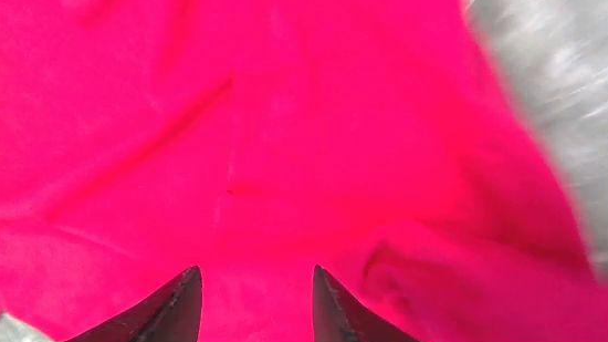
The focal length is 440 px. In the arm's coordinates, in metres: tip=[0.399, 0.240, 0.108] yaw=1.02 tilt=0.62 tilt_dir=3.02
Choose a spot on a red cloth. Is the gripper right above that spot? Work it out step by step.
Red cloth: at (125, 123)
Where the gripper would land: (307, 212)
Offset right in the picture ~ -0.102 m
Offset up in the picture ~ 0.042 m
Picture right, in the arm's axes = (cos(yaw), sin(yaw)) = (cos(1.02), sin(1.02)) = (0.523, 0.852)
Picture up, in the arm's axes = (-sin(yaw), cos(yaw)) = (-0.852, 0.523)
Move = offset right * picture right + offset up * picture up = -0.102 * (0.523, 0.852) + 0.042 * (-0.852, 0.523) = (-0.089, -0.065) m
New position = tip + move = (0.399, 0.240) + (-0.089, -0.065) = (0.310, 0.175) m
Distance to move = sqrt((-0.089)**2 + (-0.065)**2) = 0.110 m
Lined up (within 0.02 m)? 0.110 >= 0.02, so no
